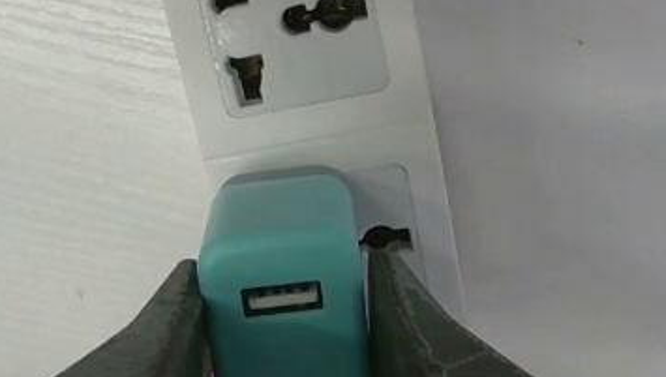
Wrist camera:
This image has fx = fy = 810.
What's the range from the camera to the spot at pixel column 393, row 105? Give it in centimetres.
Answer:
16.4 cm
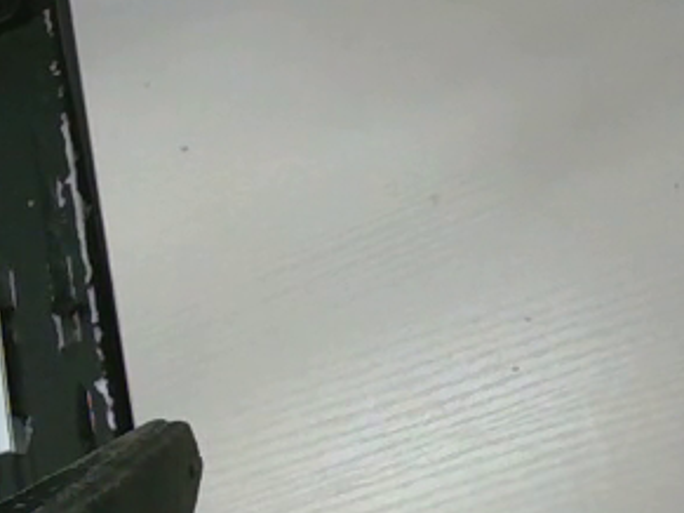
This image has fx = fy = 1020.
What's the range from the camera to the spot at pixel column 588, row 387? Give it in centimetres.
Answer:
37.5 cm
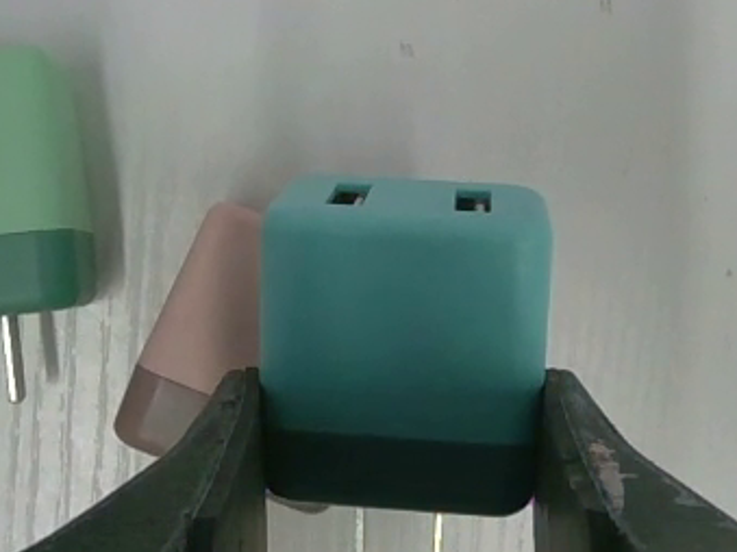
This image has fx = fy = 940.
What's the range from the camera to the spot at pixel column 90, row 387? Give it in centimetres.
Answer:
18.5 cm
